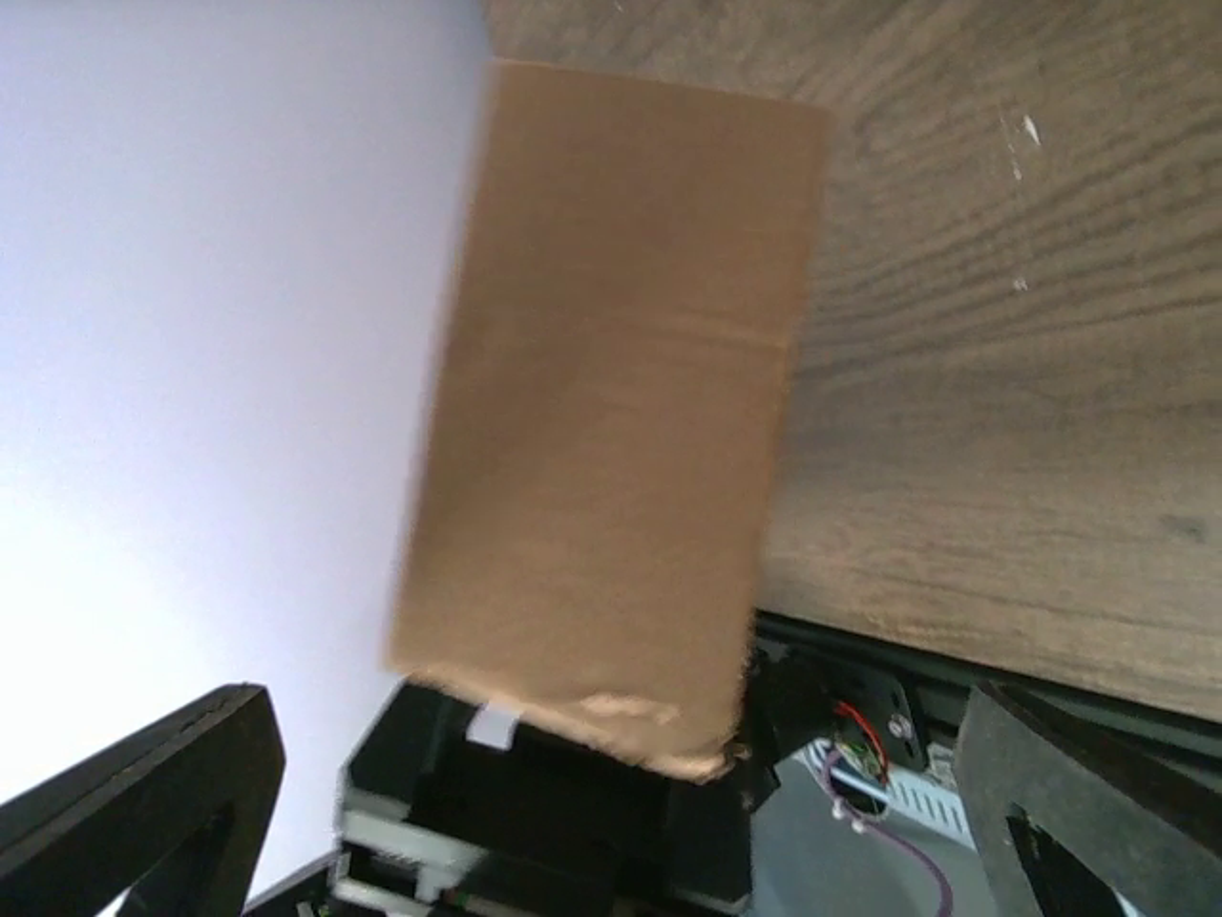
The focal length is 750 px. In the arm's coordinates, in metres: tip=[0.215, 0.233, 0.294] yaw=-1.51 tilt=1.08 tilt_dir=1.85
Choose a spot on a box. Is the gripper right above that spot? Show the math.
Box: pixel (631, 304)
Where the gripper would land: (723, 678)
Offset right in the picture ≈ -0.036 m
Offset up in the picture ≈ 0.039 m
Picture right, in the arm's axes = (cos(yaw), sin(yaw)) = (cos(-1.51), sin(-1.51)) = (0.061, -0.998)
Picture up, in the arm's axes = (-sin(yaw), cos(yaw)) = (0.998, 0.061)
Move = offset right × picture right + offset up × picture up = -0.036 × (0.061, -0.998) + 0.039 × (0.998, 0.061) = (0.037, 0.038) m
New position = tip + move = (0.215, 0.233) + (0.037, 0.038) = (0.252, 0.271) m
Length of the move = √(0.037² + 0.038²) = 0.053 m
Lined up (within 0.02 m)? 0.053 ≥ 0.02, so no
